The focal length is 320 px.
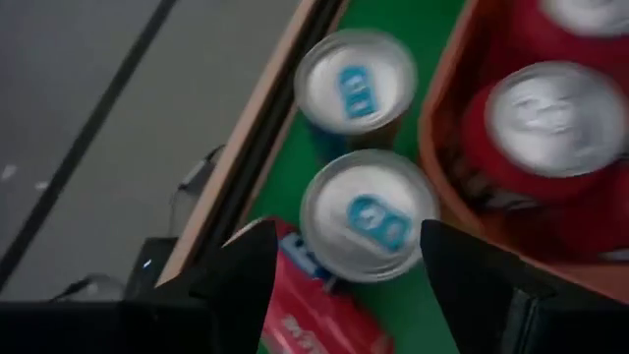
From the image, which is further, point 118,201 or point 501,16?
point 118,201

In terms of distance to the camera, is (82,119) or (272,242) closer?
(272,242)

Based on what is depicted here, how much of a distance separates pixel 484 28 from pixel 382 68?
9.5 centimetres

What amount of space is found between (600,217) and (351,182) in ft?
0.426

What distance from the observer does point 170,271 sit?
252mm

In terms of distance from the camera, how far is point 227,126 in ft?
3.998

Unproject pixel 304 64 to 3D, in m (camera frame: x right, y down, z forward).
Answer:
(-0.006, -0.053, 0.147)

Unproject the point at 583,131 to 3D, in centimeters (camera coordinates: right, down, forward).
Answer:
(11.2, -2.1, 13.2)

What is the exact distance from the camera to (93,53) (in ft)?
4.543

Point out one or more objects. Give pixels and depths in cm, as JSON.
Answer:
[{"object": "teal can", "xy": [369, 214], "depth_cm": 12.2}]

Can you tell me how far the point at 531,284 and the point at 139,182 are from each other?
4.421 feet

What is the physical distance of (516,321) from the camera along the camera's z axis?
0.062 meters

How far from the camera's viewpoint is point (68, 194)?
1.225 meters

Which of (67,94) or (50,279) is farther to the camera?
(67,94)

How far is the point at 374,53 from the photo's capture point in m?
0.142

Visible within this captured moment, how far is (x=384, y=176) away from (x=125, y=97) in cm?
147.8

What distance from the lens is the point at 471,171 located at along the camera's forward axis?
16.2 cm

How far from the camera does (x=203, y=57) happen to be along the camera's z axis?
1.315m
